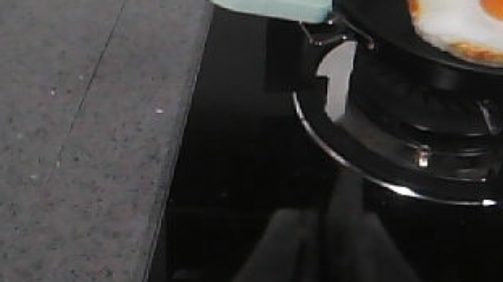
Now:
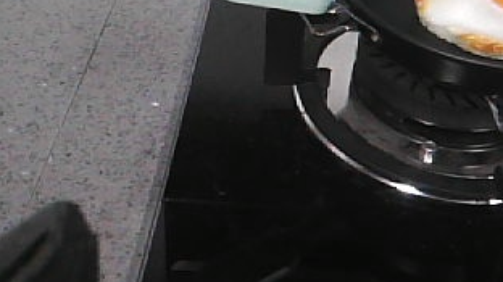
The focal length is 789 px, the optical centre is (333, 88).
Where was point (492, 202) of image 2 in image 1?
[485, 203]
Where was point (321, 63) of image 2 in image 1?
[320, 72]
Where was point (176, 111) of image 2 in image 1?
[180, 118]
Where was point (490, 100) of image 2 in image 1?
[482, 105]
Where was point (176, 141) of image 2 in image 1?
[180, 146]
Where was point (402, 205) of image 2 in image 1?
[398, 206]
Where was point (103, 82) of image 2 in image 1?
[109, 91]
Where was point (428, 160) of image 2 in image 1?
[423, 163]
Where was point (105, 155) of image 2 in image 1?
[111, 160]
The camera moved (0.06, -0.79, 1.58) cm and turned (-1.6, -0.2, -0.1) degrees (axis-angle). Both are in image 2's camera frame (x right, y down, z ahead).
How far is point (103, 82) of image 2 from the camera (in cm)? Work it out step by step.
Same point in image 1: (109, 91)
Lens distortion: small
With the camera's turn undone = (109, 91) rotated by (1.6, 0.2, 0.1) degrees = (112, 69)
Shift in y = 69 - 82 = -13 px
Pixels from centre = 69 - 88 = -19 px
Depth = (focal length * move down - pixels from centre * move ahead) / shift = (789 * (-0.79) - (-19) * 1.58) / (-13) = (-623.31 - (-30.02)) / (-13) = -593.29 / (-13) = 45.6 cm
